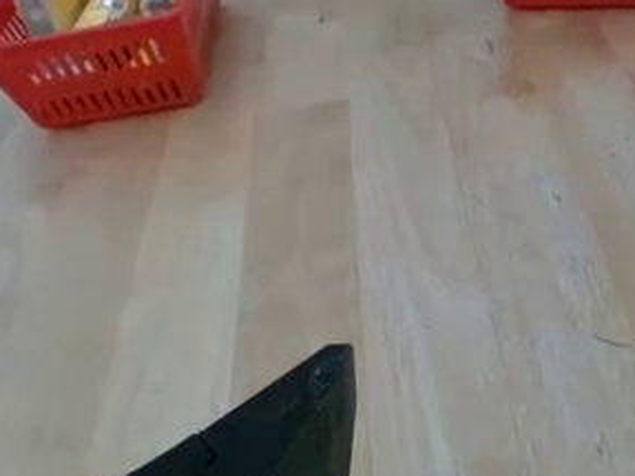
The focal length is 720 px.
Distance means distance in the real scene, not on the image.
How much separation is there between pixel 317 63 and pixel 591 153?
166mm

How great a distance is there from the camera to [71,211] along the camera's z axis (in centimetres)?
34.5

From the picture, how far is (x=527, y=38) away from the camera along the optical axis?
370 mm

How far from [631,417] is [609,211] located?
0.092 meters

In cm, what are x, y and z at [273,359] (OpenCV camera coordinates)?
(-1.5, 4.3, 25.5)

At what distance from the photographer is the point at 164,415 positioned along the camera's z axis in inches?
9.84

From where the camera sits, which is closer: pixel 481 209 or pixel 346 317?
pixel 346 317

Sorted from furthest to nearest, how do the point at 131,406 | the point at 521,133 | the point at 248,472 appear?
1. the point at 521,133
2. the point at 131,406
3. the point at 248,472

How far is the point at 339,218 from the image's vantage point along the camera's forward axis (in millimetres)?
301

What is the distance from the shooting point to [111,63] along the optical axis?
14.48 inches

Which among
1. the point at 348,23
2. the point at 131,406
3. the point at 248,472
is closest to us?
the point at 248,472

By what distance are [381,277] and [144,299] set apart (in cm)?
9.4

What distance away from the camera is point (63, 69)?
0.369m

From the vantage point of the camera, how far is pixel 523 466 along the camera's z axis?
0.204 meters

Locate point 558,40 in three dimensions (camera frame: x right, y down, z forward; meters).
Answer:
(0.126, -0.103, 0.362)

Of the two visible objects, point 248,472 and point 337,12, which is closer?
point 248,472

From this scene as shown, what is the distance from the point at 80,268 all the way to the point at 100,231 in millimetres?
22

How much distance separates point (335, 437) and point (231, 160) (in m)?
0.267

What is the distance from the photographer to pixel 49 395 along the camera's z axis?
26.8 centimetres

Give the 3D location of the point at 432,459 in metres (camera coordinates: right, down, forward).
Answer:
(0.035, 0.067, 0.214)

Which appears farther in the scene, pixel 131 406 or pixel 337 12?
pixel 337 12

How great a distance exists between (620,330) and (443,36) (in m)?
0.217

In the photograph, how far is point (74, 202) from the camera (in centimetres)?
35.1
